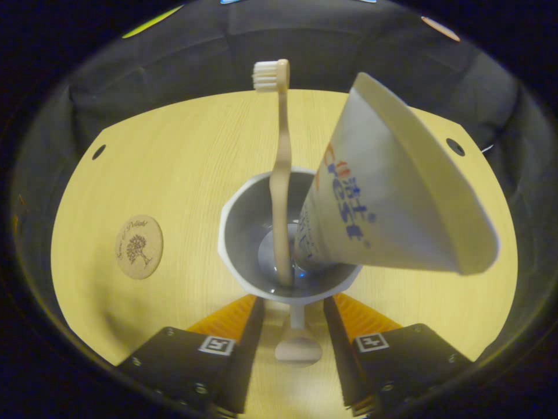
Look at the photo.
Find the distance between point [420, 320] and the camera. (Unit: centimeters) about 12.7cm
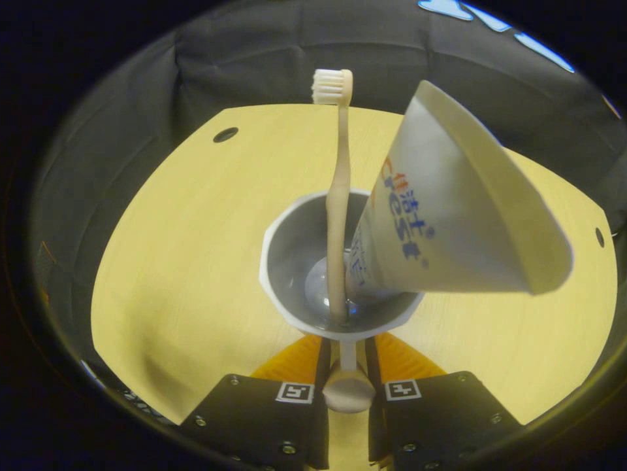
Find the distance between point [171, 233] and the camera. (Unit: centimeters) about 28.5cm
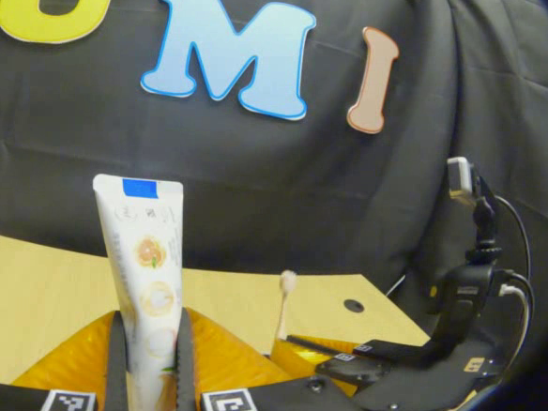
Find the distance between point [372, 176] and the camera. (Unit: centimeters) about 79.4cm
